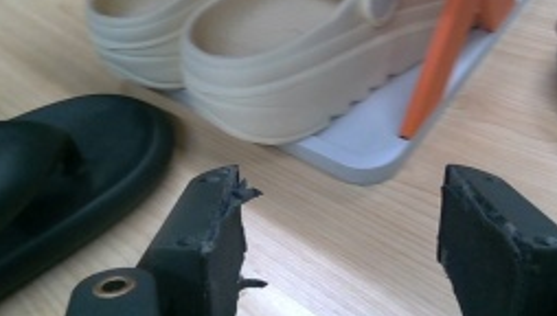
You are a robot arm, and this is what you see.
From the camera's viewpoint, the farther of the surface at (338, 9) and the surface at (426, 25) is the surface at (426, 25).
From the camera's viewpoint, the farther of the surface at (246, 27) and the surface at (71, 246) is the surface at (246, 27).
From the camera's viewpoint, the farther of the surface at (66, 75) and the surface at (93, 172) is the surface at (66, 75).
